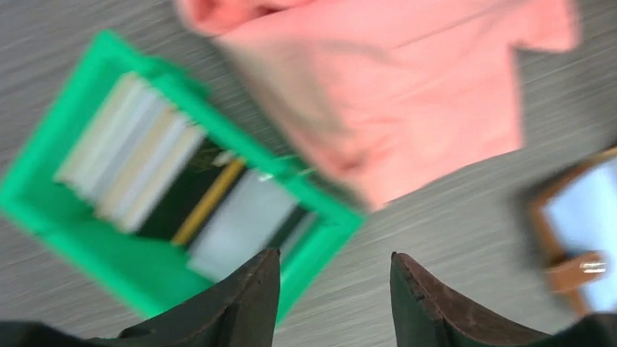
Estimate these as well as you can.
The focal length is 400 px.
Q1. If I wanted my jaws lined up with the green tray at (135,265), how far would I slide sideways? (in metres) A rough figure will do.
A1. 0.13 m left

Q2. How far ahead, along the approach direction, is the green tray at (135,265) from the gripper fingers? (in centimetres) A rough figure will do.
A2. 5 cm

